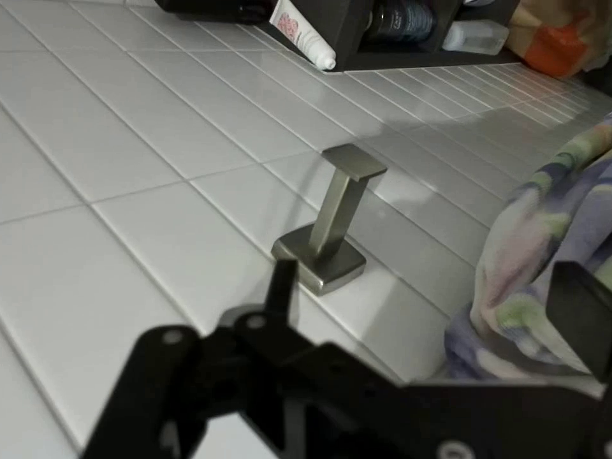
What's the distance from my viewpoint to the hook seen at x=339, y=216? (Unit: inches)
Roughly 11.7 in from the viewpoint.
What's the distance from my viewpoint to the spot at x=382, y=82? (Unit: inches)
Roughly 27.8 in from the viewpoint.
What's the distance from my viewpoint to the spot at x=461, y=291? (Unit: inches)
Roughly 14.0 in from the viewpoint.
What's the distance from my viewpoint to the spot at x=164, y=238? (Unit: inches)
Roughly 12.3 in from the viewpoint.
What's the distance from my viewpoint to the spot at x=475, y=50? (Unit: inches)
Roughly 36.6 in from the viewpoint.
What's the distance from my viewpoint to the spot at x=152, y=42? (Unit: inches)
Roughly 22.2 in from the viewpoint.
